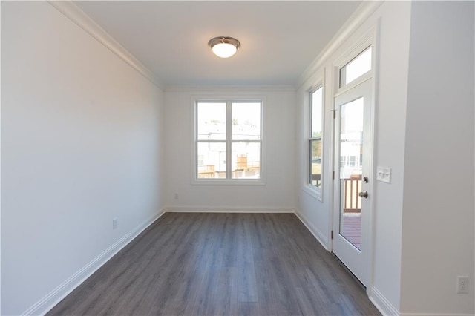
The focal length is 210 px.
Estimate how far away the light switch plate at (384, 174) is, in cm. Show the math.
Edges: (384, 167), (384, 182)
True size ~ 13.0 cm
Apparent size = 182 - 167 = 15 px
Distance = focal length * true size / apparent size = 210 * 13.0 / 15 = 182.0 cm
